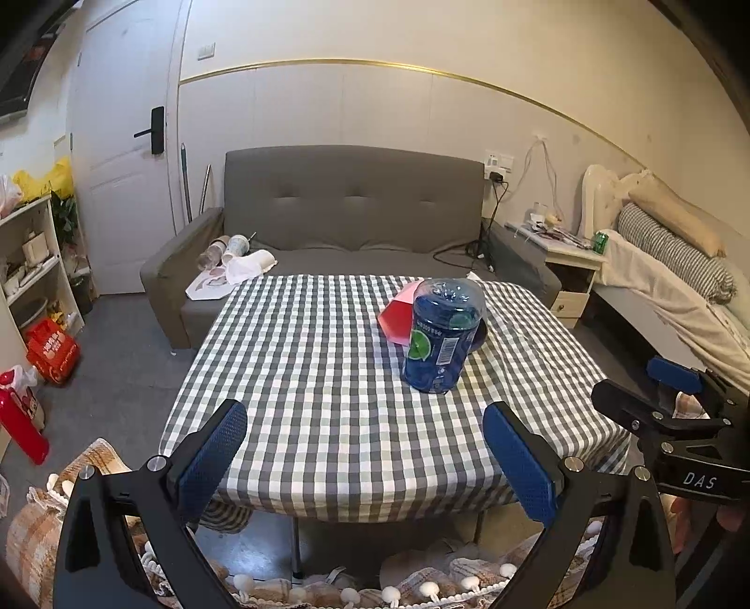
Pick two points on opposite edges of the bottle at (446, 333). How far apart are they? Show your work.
Actual size ≈ 12.4 cm
Endpoints: (437, 394), (456, 278)
Apparent size = √((456 - 437)² + (394 - 278)²) = 118 px
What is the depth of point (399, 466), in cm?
22.7
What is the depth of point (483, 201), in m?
1.167
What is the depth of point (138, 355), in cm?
98.4
